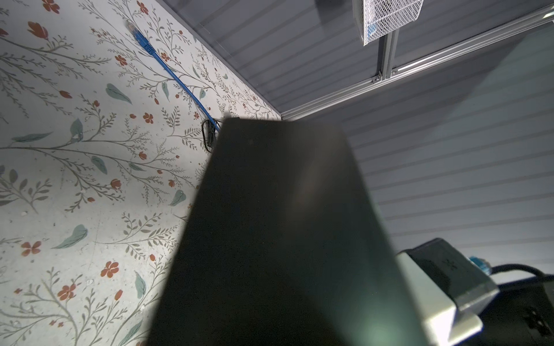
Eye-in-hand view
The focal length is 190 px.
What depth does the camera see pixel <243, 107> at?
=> approx. 58.8 centimetres
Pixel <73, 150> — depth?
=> approx. 21.5 centimetres
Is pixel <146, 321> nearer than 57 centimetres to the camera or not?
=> yes
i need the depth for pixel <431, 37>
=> approx. 63.7 centimetres
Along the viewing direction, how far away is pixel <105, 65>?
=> approx. 26.4 centimetres
